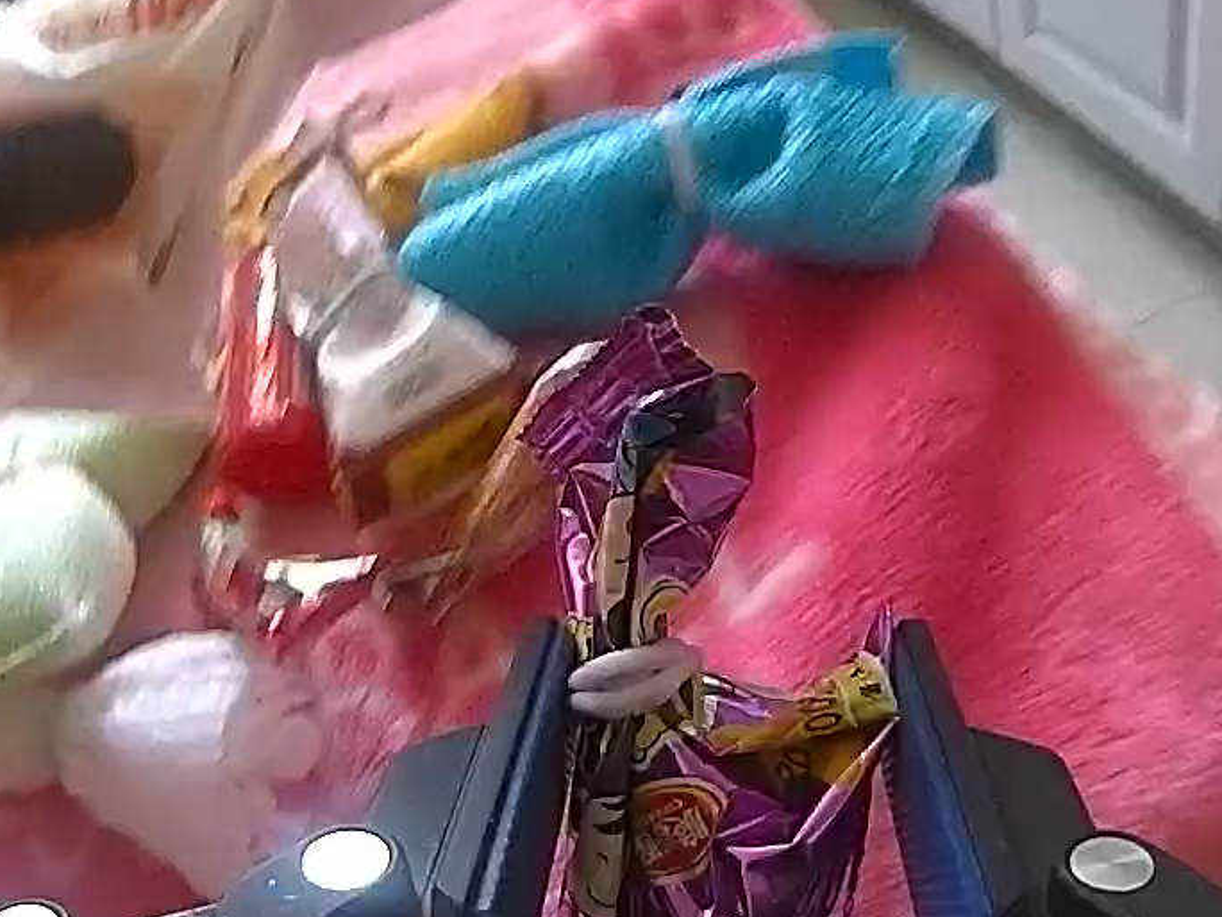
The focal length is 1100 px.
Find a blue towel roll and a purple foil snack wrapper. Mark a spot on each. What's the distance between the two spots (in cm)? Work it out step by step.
Blue towel roll: at (685, 193), depth ≈ 28.3 cm
Purple foil snack wrapper: at (713, 907), depth ≈ 10.4 cm
Offset across the image ≈ 10.4 cm
Depth offset = 28.3 - 10.4 = 17.9 cm
Total distance = √(offset across the image² + depth offset²) = √(10.4² + 17.9²) = 20.7 cm
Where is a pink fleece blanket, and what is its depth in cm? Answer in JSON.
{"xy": [1024, 426], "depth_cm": 24.2}
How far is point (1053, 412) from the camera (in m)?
0.244
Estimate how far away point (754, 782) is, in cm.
11.2
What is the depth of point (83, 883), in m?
0.200
